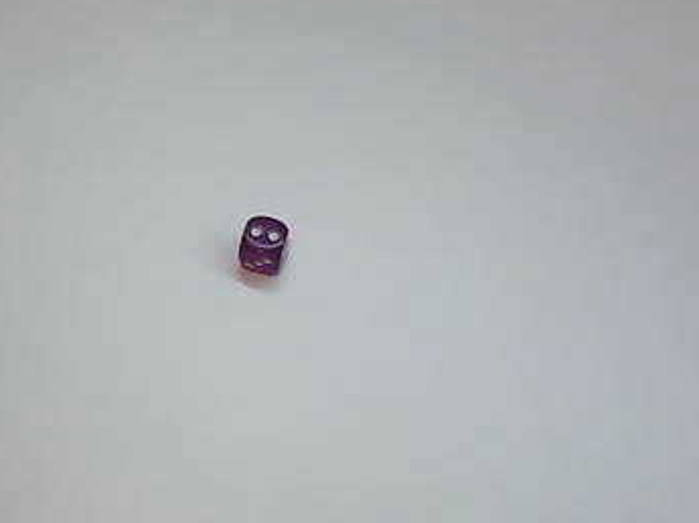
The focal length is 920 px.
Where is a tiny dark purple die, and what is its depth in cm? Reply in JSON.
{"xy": [262, 242], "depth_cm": 25.1}
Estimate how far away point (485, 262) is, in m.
0.266
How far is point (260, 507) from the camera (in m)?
0.238
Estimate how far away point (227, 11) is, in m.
0.294
